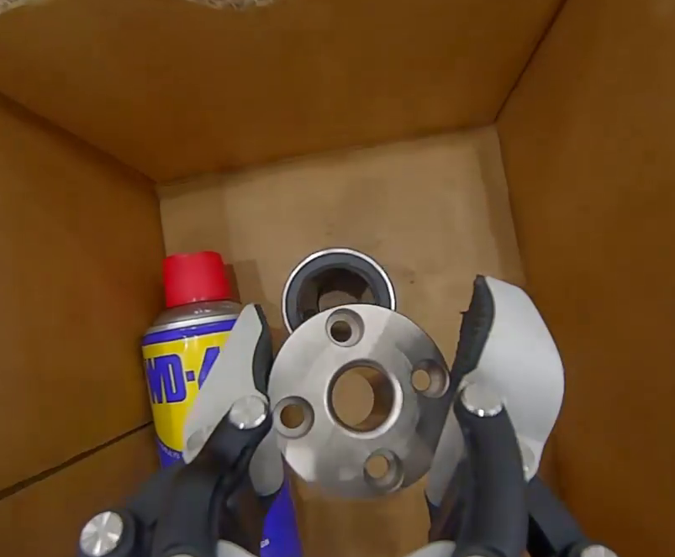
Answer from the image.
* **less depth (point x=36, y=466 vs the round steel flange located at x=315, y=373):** The round steel flange located at x=315, y=373.
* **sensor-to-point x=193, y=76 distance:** 6.6 inches.
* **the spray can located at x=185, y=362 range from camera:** 7.5 inches.
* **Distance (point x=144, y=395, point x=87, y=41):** 6.3 inches.
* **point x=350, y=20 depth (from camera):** 6.0 inches.
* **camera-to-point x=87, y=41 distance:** 5.4 inches.
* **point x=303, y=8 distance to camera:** 5.6 inches.
